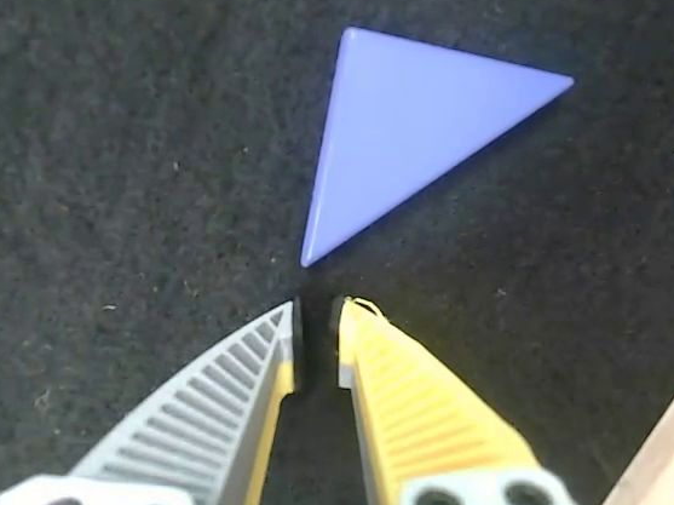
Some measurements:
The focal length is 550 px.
What's the z-distance of the purple triangle at column 409, row 135 from the camera?
(a) 205mm
(b) 114mm
(c) 63mm
(b) 114mm
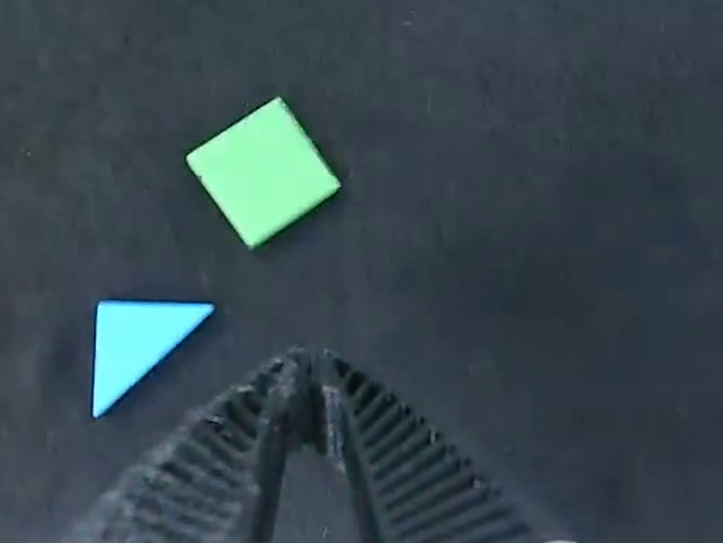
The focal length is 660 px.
What's the z-distance of the point at column 508, row 160 from the camera?
(a) 231mm
(b) 441mm
(a) 231mm
